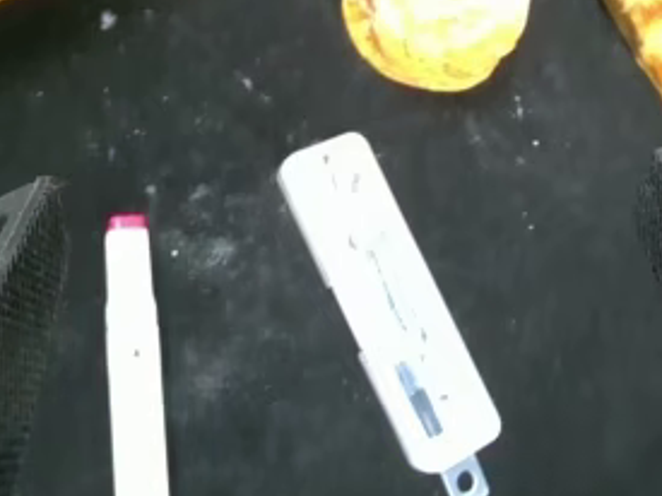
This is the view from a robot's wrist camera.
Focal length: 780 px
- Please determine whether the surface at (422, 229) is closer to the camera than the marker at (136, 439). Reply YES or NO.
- NO
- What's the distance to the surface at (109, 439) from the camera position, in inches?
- approx. 9.9 in
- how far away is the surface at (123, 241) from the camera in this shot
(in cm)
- approx. 25.5 cm
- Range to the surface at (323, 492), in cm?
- approx. 27.5 cm
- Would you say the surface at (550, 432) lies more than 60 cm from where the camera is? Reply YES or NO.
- NO
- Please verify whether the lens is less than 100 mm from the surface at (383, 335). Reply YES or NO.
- NO
